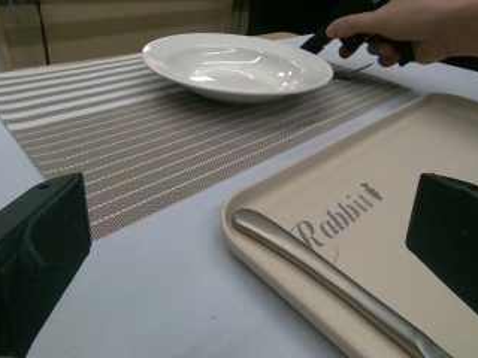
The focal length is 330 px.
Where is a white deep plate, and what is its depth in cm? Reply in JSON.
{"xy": [238, 69], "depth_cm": 42.1}
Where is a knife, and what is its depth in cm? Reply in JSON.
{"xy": [251, 223], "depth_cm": 19.0}
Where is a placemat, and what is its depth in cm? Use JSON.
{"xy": [102, 121], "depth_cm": 29.3}
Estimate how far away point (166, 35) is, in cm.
171.2
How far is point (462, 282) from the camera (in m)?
0.08
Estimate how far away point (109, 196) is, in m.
0.21
